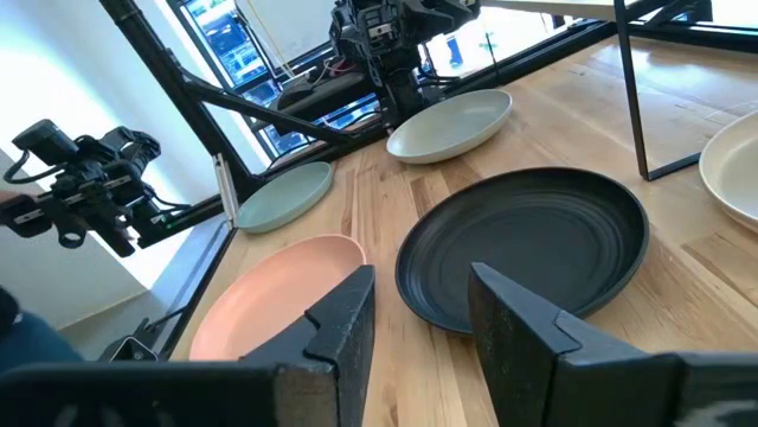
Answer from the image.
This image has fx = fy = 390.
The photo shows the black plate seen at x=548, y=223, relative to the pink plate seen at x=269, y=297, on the right.
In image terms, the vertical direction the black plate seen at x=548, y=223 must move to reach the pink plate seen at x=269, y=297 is down.
